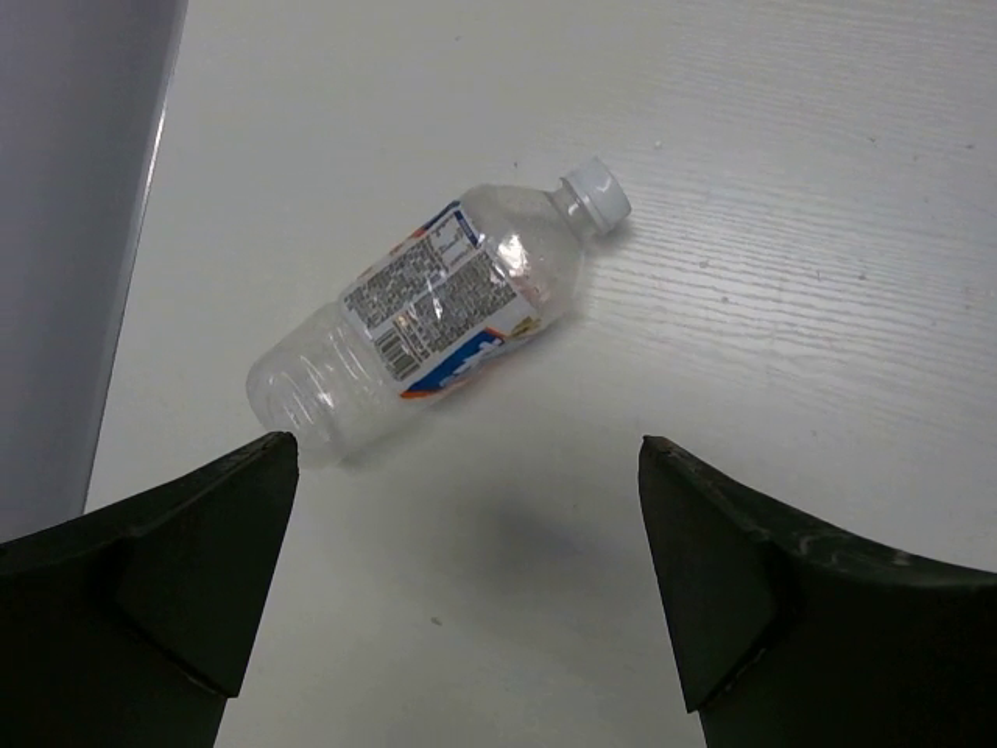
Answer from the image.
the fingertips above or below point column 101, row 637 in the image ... above
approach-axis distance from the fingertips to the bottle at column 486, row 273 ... 11.2 centimeters
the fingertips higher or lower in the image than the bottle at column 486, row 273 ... lower
